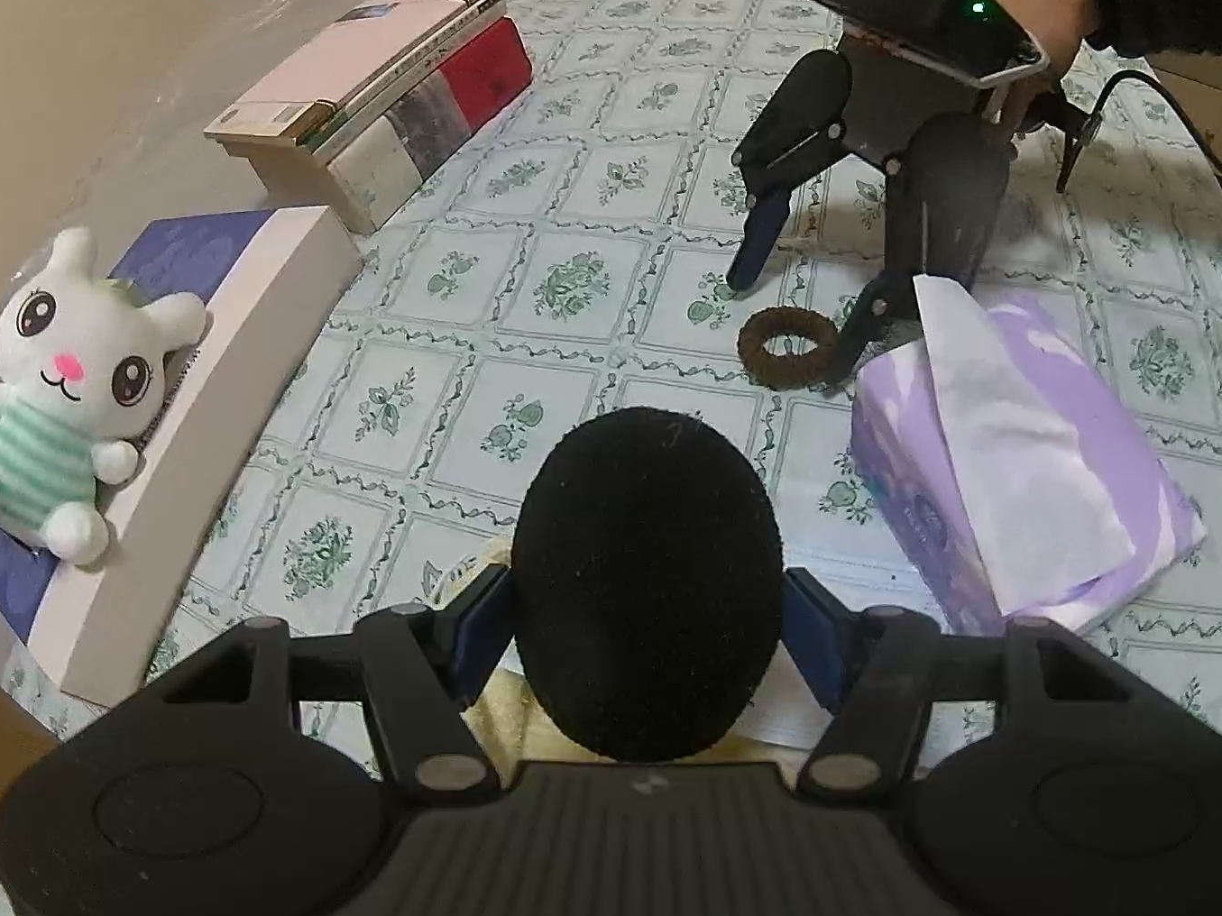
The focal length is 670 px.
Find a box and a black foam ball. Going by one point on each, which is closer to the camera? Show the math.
Box: at (373, 104), depth ≈ 43.6 cm
Black foam ball: at (648, 544), depth ≈ 13.2 cm
Compare the depths: 13.2 < 43.6
Closer to the camera: black foam ball
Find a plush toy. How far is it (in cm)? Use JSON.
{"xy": [78, 352], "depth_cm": 26.8}
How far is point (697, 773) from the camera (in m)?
0.06
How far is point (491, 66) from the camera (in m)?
0.51
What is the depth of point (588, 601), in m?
0.13
